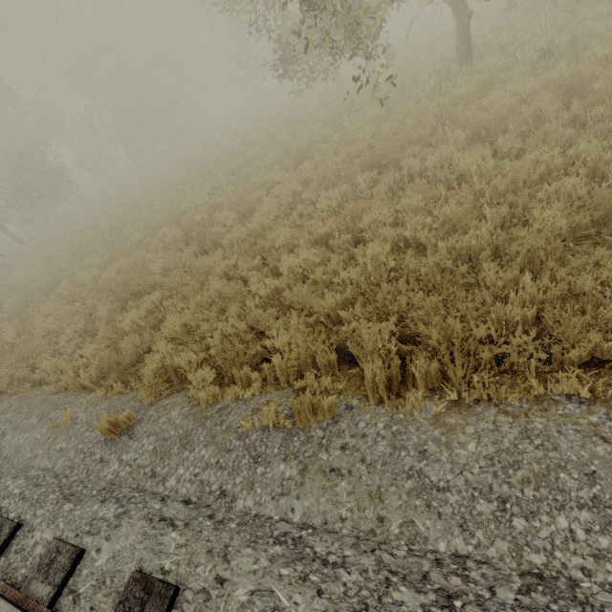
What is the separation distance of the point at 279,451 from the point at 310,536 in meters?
0.76

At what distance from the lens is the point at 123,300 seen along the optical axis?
301 inches

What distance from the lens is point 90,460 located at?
387 centimetres

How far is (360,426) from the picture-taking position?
280cm

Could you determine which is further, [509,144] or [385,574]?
[509,144]

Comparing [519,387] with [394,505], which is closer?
[394,505]

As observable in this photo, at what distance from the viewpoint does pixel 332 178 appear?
779 cm

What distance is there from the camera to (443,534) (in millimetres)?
2014

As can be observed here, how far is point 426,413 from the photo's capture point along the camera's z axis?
2709mm

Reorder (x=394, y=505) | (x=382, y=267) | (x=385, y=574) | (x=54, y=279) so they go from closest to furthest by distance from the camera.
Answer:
1. (x=385, y=574)
2. (x=394, y=505)
3. (x=382, y=267)
4. (x=54, y=279)

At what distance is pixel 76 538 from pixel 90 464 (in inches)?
40.3

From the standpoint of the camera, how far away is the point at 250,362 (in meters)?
4.39

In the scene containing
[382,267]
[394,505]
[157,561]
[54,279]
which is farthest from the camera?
[54,279]

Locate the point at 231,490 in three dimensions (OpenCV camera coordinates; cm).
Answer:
(-68, 170, 282)

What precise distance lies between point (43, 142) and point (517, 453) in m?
33.6

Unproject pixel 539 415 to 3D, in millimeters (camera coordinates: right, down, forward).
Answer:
(1804, 845, 2361)

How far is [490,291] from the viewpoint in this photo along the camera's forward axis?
12.3 feet

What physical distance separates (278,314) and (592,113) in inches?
242

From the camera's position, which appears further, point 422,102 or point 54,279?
point 54,279

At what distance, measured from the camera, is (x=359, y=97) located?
1352cm

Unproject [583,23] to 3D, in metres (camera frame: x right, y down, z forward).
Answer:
(7.30, -7.42, 8.04)
